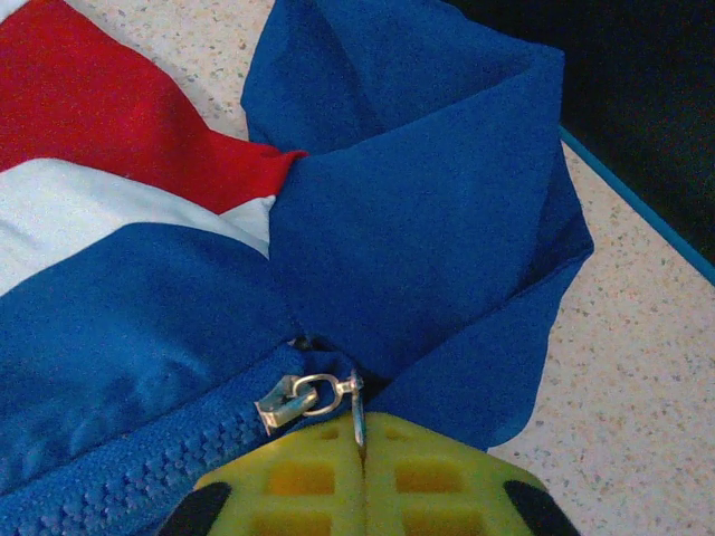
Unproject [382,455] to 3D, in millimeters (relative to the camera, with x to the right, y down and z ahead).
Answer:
(4, 30, 71)

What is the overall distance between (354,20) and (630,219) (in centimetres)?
18.9

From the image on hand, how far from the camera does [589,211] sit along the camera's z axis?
0.245 meters

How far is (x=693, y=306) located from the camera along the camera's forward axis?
239 mm

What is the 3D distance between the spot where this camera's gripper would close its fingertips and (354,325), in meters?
0.079

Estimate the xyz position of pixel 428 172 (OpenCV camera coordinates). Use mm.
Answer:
(29, -42, 185)

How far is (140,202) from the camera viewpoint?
0.172 m

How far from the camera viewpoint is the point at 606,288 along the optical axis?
23.1cm

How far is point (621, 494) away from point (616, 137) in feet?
0.657

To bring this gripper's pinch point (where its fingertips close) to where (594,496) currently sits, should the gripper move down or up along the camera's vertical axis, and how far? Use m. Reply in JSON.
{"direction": "down", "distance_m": 0.067}

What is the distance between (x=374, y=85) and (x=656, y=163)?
0.178 metres

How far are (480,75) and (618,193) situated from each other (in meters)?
0.111

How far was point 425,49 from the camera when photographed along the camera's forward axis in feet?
0.737

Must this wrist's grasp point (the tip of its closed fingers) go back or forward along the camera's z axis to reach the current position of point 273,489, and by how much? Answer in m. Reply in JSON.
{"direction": "back", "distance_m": 0.025}

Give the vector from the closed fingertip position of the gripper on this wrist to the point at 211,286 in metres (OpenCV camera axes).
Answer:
(-0.055, -0.030, 0.065)

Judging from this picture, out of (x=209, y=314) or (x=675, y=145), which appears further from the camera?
(x=675, y=145)

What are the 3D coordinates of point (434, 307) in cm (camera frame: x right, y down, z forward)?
(3.1, 1.4, 17.9)

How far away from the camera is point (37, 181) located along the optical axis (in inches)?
6.85

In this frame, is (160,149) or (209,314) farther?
(160,149)

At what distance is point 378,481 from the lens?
0.209ft

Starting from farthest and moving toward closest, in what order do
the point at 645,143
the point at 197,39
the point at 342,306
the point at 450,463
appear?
the point at 645,143 → the point at 197,39 → the point at 342,306 → the point at 450,463

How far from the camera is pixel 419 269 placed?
0.181 metres

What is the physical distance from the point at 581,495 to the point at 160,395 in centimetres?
18.4

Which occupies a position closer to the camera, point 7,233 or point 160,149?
point 7,233

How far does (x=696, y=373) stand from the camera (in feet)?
0.744

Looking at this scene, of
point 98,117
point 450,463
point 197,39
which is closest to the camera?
point 450,463

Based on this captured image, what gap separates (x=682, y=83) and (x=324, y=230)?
0.679 feet
